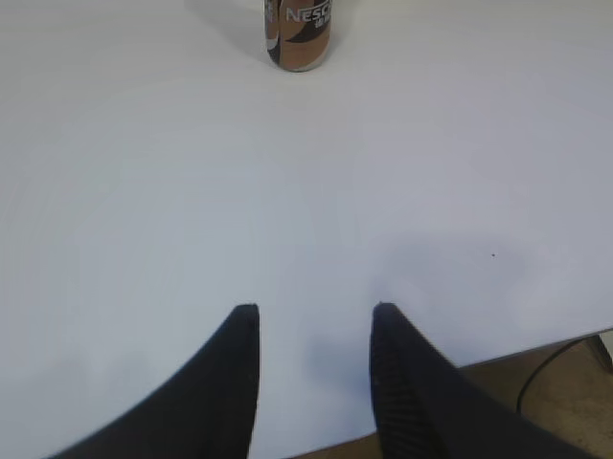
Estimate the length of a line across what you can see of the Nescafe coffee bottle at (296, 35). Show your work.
Real size ~ 5.7 cm
Opposite edges: (266, 35), (329, 35)
Apparent size = 329 - 266 = 63 px
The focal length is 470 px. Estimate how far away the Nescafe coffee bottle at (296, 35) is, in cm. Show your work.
Depth = focal length * real size / apparent size = 470 * 5.7 / 63 = 42.5 cm
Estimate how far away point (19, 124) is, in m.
0.403
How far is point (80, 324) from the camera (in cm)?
32.6
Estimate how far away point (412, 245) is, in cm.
36.9
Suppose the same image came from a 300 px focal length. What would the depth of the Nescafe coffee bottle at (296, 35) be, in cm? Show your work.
Depth = focal length * real size / apparent size = 300 * 5.7 / 63 = 27.1 cm
